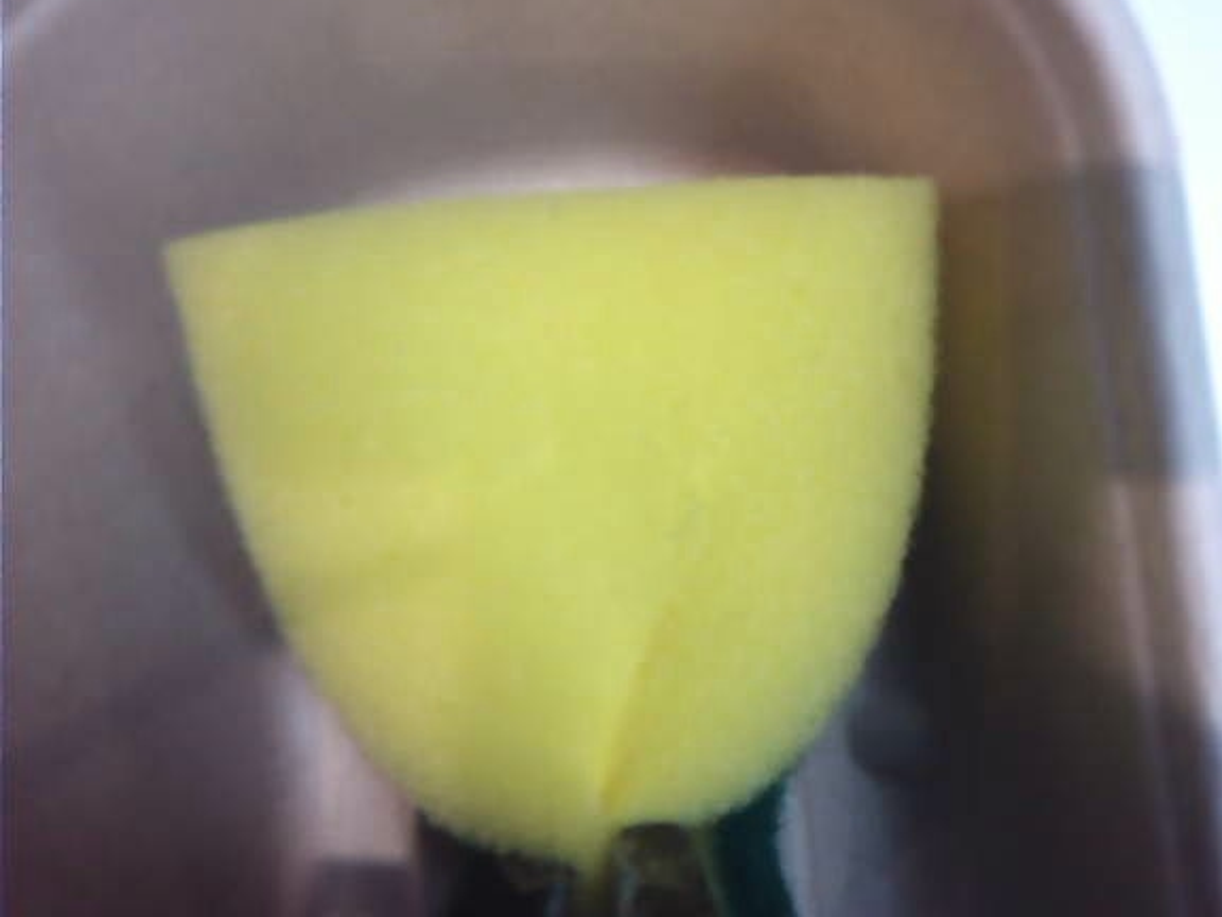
breadth of the cleaning sponge: 62 mm.
camera range to the cleaning sponge: 80 mm.
